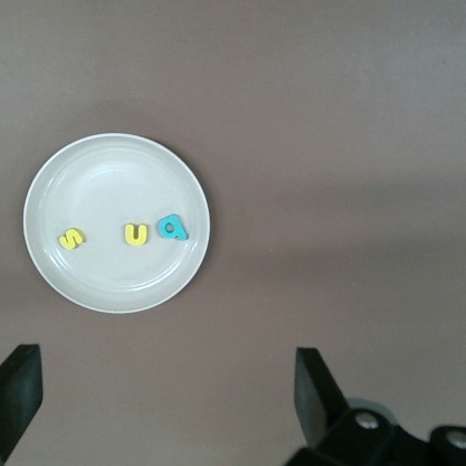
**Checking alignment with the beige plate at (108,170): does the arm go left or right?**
left

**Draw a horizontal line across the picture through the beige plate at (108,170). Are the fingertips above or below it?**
below

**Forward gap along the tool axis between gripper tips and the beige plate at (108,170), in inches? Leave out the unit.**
13

